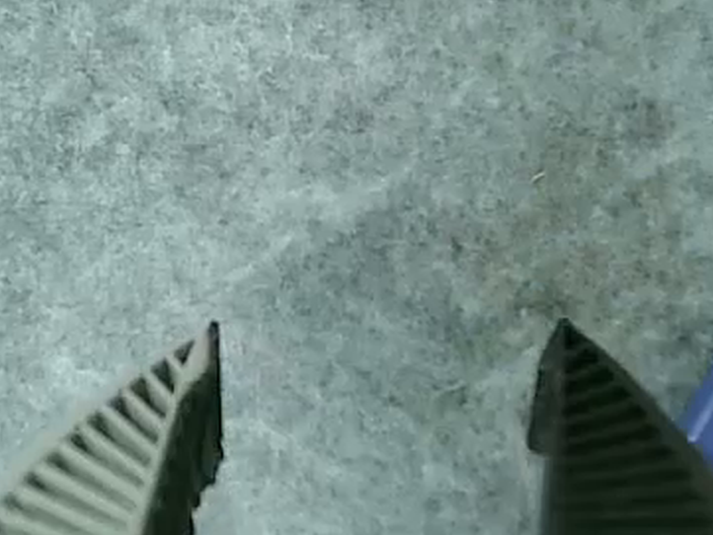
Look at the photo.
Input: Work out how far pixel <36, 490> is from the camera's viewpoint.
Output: 9.4 cm
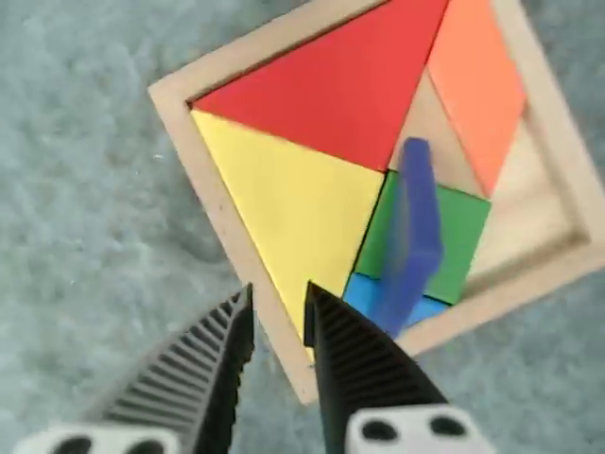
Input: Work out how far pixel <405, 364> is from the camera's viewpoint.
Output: 8.8 cm
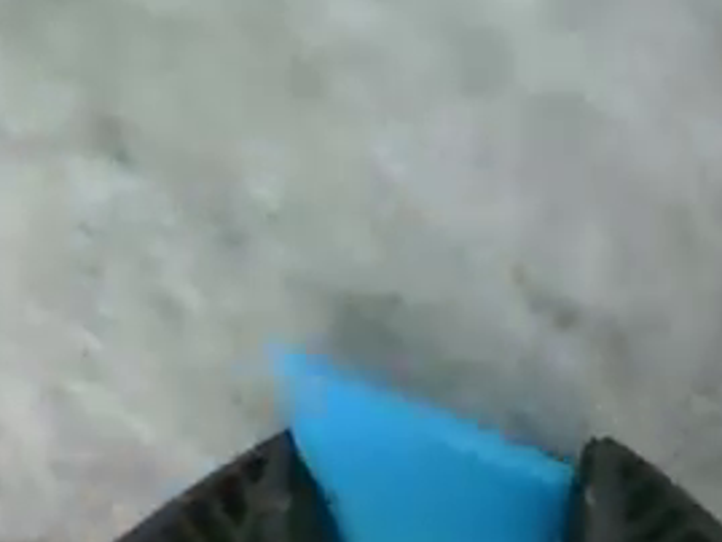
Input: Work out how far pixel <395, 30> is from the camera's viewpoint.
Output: 11.7 cm
